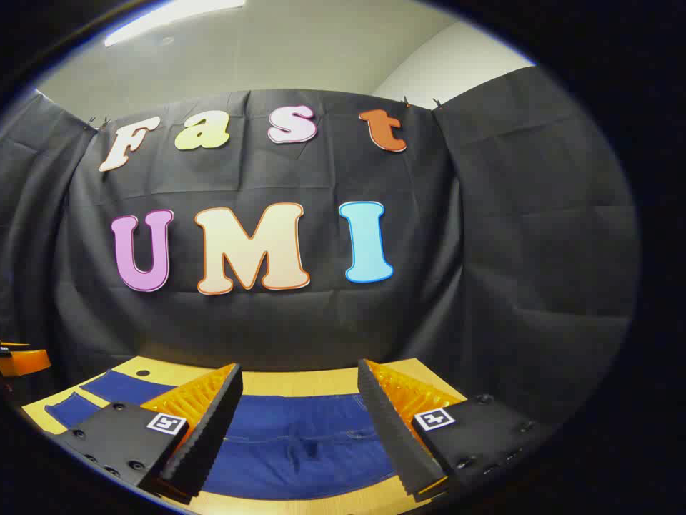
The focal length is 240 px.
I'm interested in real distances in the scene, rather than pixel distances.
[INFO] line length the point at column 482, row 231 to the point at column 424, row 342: 22.6 inches
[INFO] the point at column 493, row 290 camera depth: 30.7 inches
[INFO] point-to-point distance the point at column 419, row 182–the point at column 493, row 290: 22.9 inches
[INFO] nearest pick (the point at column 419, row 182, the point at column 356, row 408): the point at column 356, row 408
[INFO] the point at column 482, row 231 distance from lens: 32.9 inches
